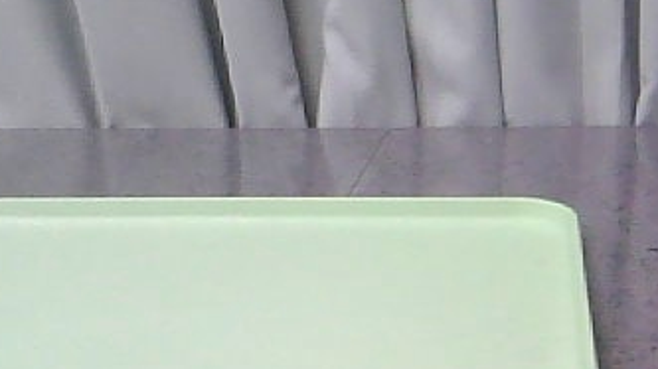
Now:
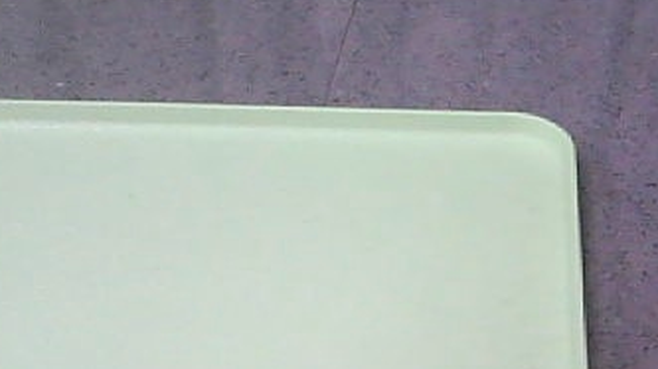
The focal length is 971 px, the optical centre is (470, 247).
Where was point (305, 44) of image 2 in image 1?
[324, 176]
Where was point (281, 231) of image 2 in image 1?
[292, 277]
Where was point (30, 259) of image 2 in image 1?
[45, 296]
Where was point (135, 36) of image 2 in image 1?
[167, 173]
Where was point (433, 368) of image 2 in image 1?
[438, 358]
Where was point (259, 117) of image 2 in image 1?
[278, 209]
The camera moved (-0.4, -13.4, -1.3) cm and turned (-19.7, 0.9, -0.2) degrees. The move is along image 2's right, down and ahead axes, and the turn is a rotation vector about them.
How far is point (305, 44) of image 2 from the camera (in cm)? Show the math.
Same point in image 1: (324, 176)
Lens distortion: small
With the camera's turn undone = (324, 176) rotated by (19.7, -0.9, 0.2) degrees = (295, -184)
Disparity in y = -184 - 44 = -228 px
Pixels from centre = -184 - 247 = -431 px
Depth = (focal length × move down - pixels from centre × move ahead) / disparity = (971 × (-13.4) - (-431) × (-1.3)) / (-228) = (-13011.4 - 560.3) / (-228) = -13571.7 / (-228) = 59.5 cm
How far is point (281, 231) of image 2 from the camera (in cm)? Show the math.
Same point in image 1: (292, 277)
Lens distortion: small
With the camera's turn undone = (292, 277) rotated by (19.7, -0.9, 0.2) degrees = (267, -68)
Disparity in y = -68 - 231 = -299 px
Pixels from centre = -68 - 247 = -315 px
Depth = (focal length × move down - pixels from centre × move ahead) / disparity = (971 × (-13.4) - (-315) × (-1.3)) / (-299) = (-13011.4 - 409.5) / (-299) = -13420.9 / (-299) = 44.9 cm
